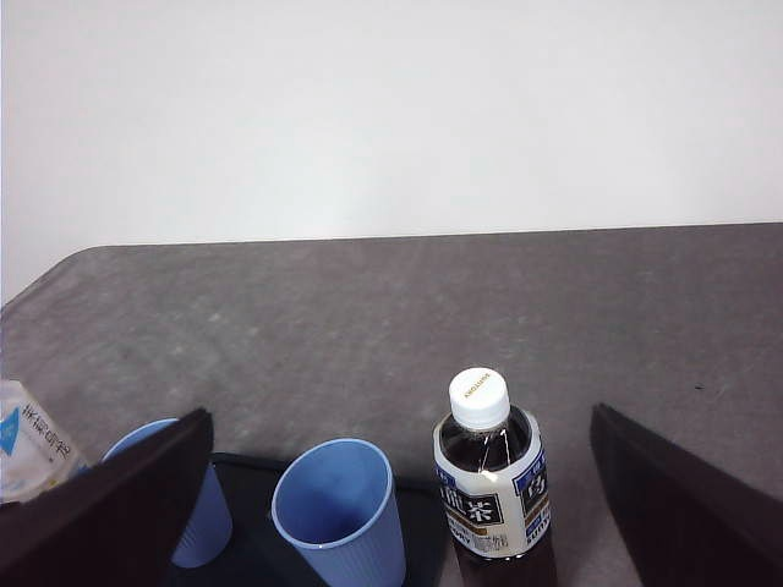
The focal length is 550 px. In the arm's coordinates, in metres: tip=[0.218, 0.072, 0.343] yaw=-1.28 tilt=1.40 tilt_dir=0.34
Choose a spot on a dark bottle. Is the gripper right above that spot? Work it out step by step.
Dark bottle: at (489, 483)
Going straight down, the gripper lands: below the picture
Gap right in the picture ≈ 0.009 m
Gap up in the picture ≈ 0.103 m
Picture right, in the arm's axes = (cos(yaw), sin(yaw)) = (cos(-1.28), sin(-1.28)) = (0.287, -0.958)
Picture up, in the arm's axes = (-sin(yaw), cos(yaw)) = (0.958, 0.287)
Move = gap right × picture right + gap up × picture up = 0.009 × (0.287, -0.958) + 0.103 × (0.958, 0.287) = (0.101, 0.021) m
New position = tip + move = (0.218, 0.072) + (0.101, 0.021) = (0.319, 0.093) m
Length of the move = √(0.101² + 0.021²) = 0.103 m
Lined up (within 0.02 m)? 0.103 ≥ 0.02, so no
